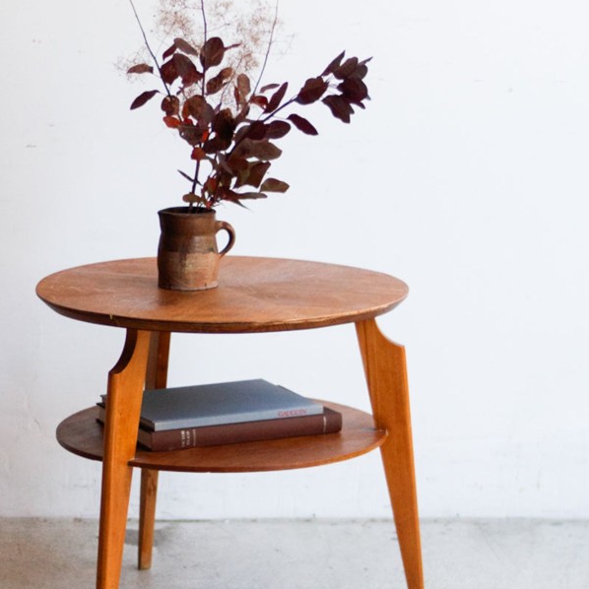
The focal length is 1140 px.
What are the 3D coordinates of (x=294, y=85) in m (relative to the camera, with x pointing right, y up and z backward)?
(0.00, 0.50, -2.73)

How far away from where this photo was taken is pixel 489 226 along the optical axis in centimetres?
286

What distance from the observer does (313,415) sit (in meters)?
2.23

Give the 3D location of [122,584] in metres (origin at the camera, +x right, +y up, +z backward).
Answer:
(-0.38, -0.64, -2.50)

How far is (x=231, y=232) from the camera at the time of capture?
221 cm

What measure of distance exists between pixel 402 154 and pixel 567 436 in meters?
0.85

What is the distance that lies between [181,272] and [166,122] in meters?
0.29

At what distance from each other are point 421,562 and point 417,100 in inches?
44.3

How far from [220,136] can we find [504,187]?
3.29ft

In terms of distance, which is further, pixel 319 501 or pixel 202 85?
pixel 319 501

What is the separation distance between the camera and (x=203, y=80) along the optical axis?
85.9 inches

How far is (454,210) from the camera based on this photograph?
2846 millimetres

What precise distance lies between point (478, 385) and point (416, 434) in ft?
0.66

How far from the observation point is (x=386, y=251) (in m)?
2.84

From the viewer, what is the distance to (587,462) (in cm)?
296

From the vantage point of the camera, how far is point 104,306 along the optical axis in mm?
1999

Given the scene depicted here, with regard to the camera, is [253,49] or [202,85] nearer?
[202,85]

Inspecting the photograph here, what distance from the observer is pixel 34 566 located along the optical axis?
8.41ft

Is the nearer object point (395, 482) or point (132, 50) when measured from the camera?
point (395, 482)

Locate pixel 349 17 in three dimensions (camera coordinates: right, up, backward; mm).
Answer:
(131, 667, -2743)

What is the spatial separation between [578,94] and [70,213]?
128 cm
